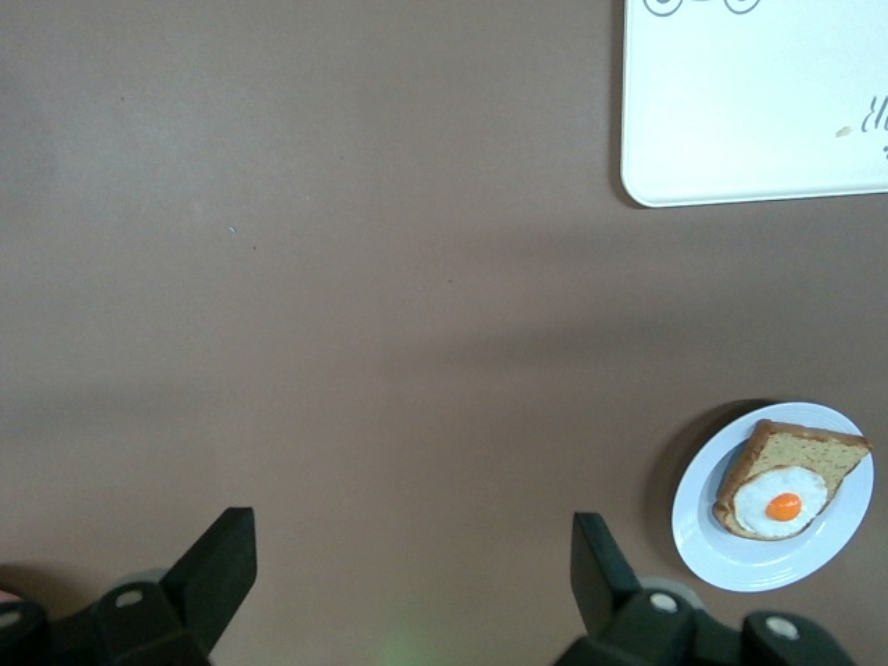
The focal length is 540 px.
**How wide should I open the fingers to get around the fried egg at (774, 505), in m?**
It measures about 0.092 meters.

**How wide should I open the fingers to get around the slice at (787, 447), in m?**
It measures about 0.135 meters.

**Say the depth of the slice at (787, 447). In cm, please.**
I'd estimate 51.5 centimeters.

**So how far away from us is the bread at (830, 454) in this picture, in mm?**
About 524 millimeters from the camera.

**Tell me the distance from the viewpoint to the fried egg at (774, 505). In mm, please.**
The fried egg at (774, 505) sits about 537 millimeters away.

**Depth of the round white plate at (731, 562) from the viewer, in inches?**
Roughly 22.5 inches.

